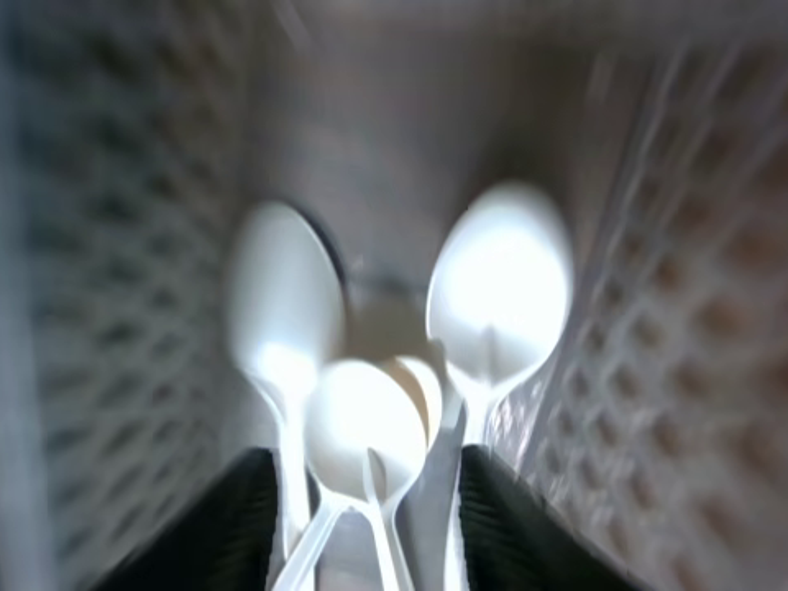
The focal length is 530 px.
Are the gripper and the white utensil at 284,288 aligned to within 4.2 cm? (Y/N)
Y

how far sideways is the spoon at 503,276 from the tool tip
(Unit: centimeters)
Probably 4.0 cm right.

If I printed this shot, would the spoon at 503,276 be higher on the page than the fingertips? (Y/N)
Y.

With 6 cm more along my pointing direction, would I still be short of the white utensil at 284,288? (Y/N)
Y

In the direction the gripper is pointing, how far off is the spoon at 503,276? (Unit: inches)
Approx. 2.6 in.

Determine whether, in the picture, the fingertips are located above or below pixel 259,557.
In the picture, the fingertips are above pixel 259,557.

